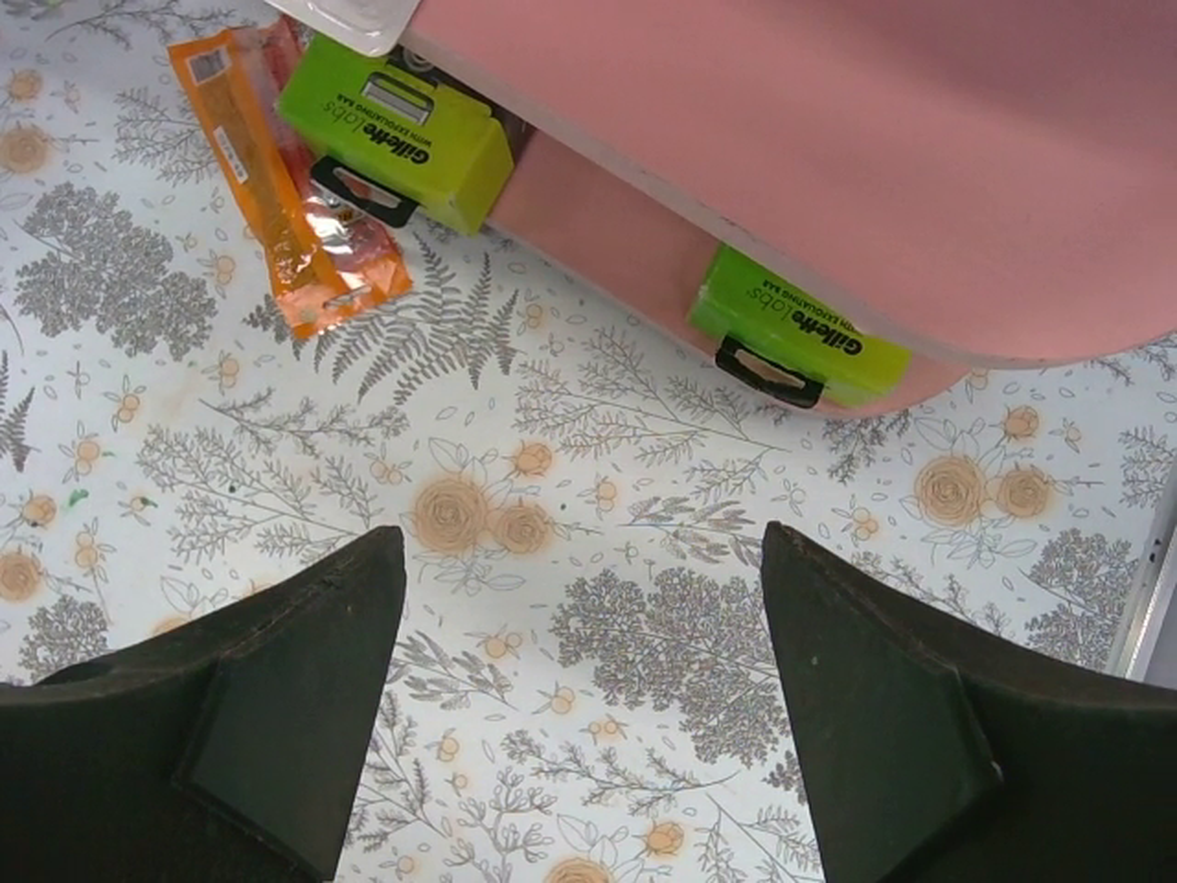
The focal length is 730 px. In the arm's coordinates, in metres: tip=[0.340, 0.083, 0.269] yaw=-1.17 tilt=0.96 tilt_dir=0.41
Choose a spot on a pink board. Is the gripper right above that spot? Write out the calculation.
Pink board: at (953, 166)
Spot straight below the gripper: (597, 524)
Offset right in the image ≈ 0.108 m
Offset up in the image ≈ 0.109 m
Image right, in the arm's axes = (cos(yaw), sin(yaw)) = (cos(-1.17), sin(-1.17)) = (0.390, -0.921)
Image up, in the arm's axes = (-sin(yaw), cos(yaw)) = (0.921, 0.390)
Move = offset right × image right + offset up × image up = 0.108 × (0.390, -0.921) + 0.109 × (0.921, 0.390) = (0.143, -0.057) m
Target = tip + move = (0.340, 0.083) + (0.143, -0.057) = (0.483, 0.026) m
Length of the move = √(0.143² + (-0.057)²) = 0.154 m
Lined up (within 0.02 m)? 0.154 ≥ 0.02, so no
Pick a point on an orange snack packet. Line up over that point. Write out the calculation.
Orange snack packet: at (337, 265)
Spot straight below the gripper: (597, 524)
Offset right in the image ≈ -0.147 m
Offset up in the image ≈ 0.144 m
Image right, in the arm's axes = (cos(yaw), sin(yaw)) = (cos(-1.17), sin(-1.17)) = (0.390, -0.921)
Image up, in the arm's axes = (-sin(yaw), cos(yaw)) = (0.921, 0.390)
Move = offset right × image right + offset up × image up = -0.147 × (0.390, -0.921) + 0.144 × (0.921, 0.390) = (0.075, 0.192) m
Target = tip + move = (0.340, 0.083) + (0.075, 0.192) = (0.415, 0.275) m
Length of the move = √(0.075² + 0.192²) = 0.206 m
Lined up already (within 0.02 m)? 0.206 ≥ 0.02, so no
